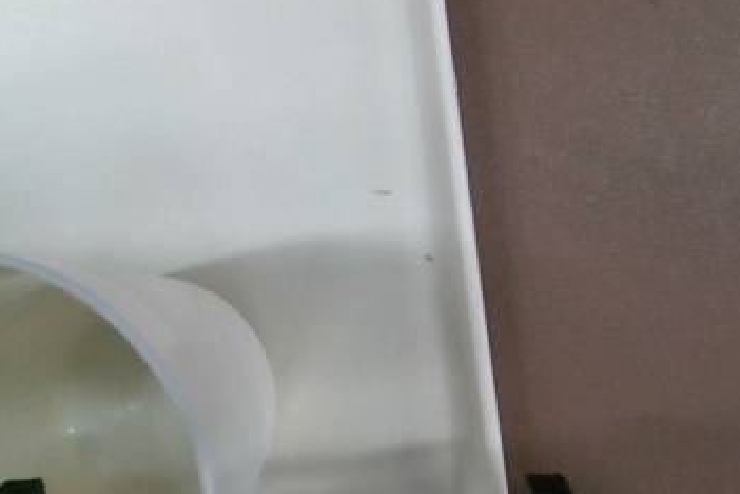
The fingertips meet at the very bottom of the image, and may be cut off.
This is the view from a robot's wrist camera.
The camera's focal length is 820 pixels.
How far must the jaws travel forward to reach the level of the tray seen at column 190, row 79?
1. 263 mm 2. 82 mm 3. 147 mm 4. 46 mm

4

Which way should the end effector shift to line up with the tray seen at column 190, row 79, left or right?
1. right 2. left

2

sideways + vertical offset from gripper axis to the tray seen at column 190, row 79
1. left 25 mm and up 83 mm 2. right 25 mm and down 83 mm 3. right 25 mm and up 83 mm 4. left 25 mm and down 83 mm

1

